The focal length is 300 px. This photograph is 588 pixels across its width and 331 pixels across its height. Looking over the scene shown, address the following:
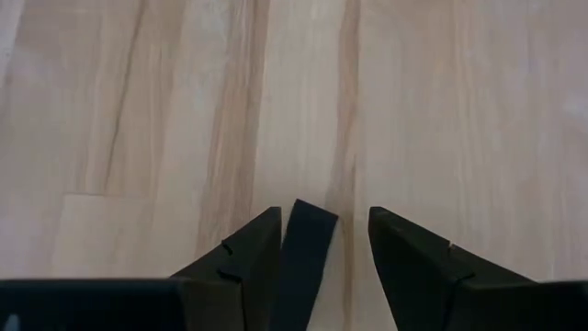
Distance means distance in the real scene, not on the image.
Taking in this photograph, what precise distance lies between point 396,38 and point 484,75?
0.046 m

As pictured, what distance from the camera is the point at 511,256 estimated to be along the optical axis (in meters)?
0.127

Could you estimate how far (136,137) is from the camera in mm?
146

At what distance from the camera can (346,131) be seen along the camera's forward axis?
5.54 inches

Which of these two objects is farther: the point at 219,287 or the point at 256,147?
the point at 256,147

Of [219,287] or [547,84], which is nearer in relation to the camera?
[219,287]

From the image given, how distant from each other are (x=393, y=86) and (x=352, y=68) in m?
0.022

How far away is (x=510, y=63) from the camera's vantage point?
0.469 ft

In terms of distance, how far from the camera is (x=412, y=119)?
0.461ft

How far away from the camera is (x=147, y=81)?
0.151 metres

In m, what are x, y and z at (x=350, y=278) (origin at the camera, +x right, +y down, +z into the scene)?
(0.024, 0.048, 0.129)

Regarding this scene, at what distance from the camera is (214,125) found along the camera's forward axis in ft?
0.476

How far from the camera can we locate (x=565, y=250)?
126 millimetres

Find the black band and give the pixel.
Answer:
(305, 241)

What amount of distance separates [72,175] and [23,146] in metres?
0.031

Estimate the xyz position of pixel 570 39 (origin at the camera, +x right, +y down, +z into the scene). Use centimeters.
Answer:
(13.3, -6.2, 14.3)

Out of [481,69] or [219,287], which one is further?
[481,69]

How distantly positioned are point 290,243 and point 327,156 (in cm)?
4.3
